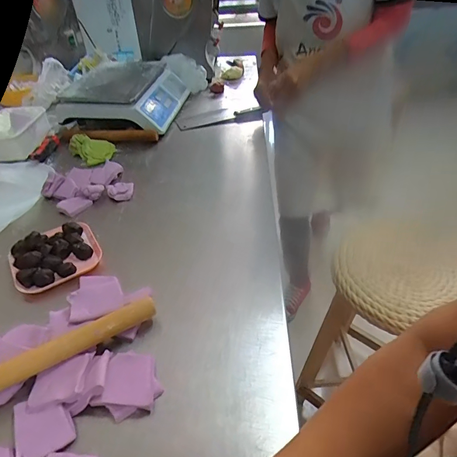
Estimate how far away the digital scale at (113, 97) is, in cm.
115.0
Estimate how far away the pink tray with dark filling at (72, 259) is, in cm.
63.8
